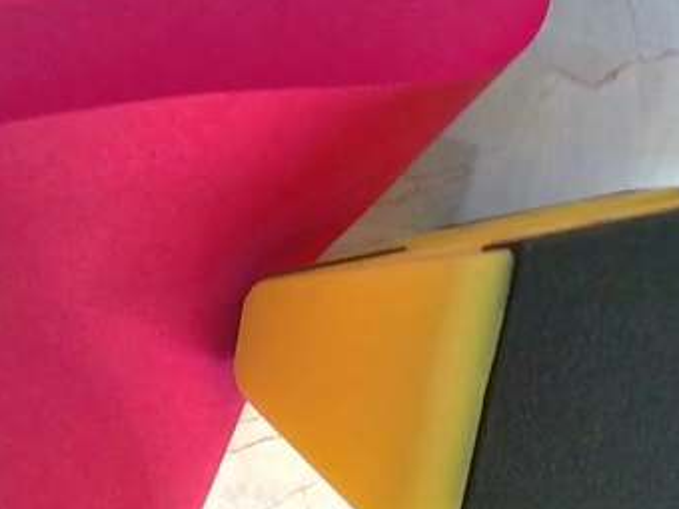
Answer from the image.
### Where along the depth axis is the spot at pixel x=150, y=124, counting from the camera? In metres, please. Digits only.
0.095

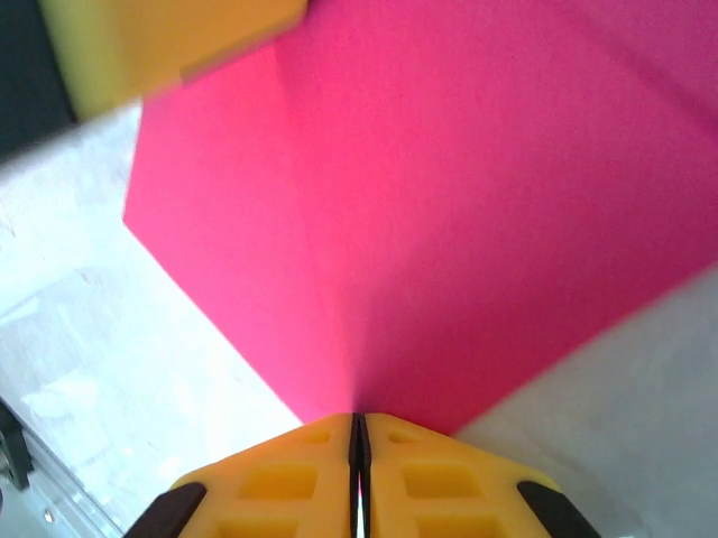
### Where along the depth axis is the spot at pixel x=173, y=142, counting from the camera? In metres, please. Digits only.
0.096

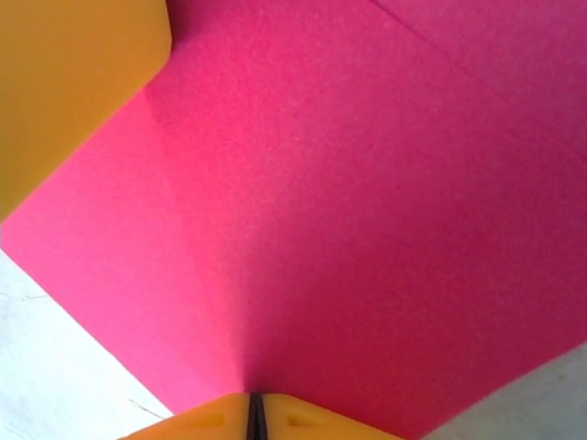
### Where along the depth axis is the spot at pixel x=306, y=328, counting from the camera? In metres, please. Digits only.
0.079

